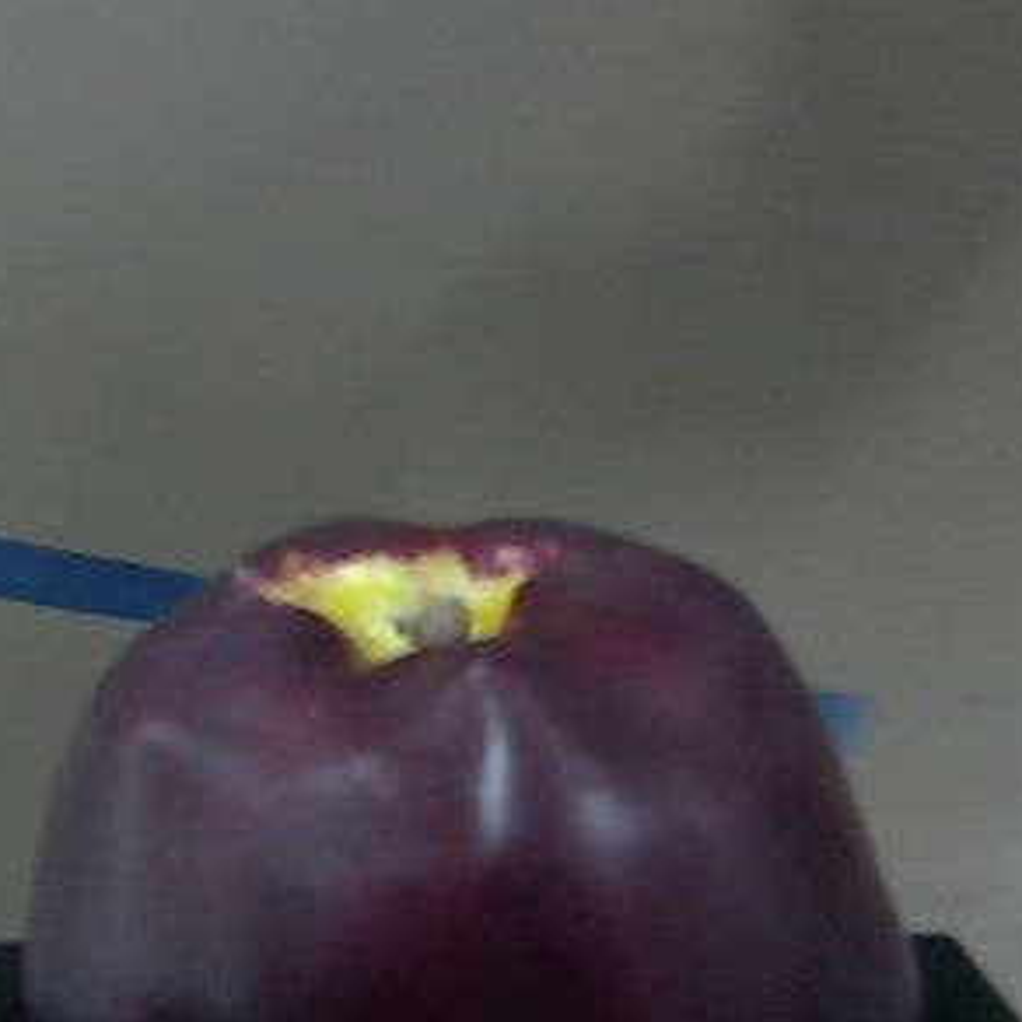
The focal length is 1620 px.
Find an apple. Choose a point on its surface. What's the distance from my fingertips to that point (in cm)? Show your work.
Where the fingertips would meet: at (450, 998), depth ≈ 16.0 cm
Apple: at (460, 915), depth ≈ 14.3 cm
Forward = object depth - fingertip depth = 14.3 - 16.0 = -1.7 cm
Right of the fingertips ≈ -0.1 cm
Down from the fingertips ≈ -1.4 cm
Straight-line distance = √(forward² + right² + down²) = √((-1.7)² + (-0.1)² + (-1.4)²) = 2.2 cm
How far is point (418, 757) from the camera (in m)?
0.147
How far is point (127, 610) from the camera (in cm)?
26.6
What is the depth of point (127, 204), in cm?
24.9
